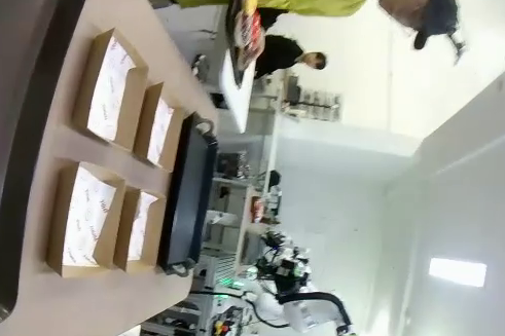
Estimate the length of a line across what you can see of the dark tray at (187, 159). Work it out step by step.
Physical size ≈ 40.5 cm
Edge pixels: (175, 273), (201, 119)
Apparent size = √((201 − 175)² + (273 − 119)²) = 156 px
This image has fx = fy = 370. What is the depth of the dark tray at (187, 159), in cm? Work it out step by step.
Distance from the camera = focal length × physical size ÷ apparent size = 370 × 40.5 ÷ 156 = 96.1 cm
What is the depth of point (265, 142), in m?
4.329
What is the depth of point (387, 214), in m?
4.612
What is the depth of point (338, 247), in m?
4.810
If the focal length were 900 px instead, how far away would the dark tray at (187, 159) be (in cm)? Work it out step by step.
Distance from the camera = focal length × physical size ÷ apparent size = 900 × 40.5 ÷ 156 = 233.7 cm
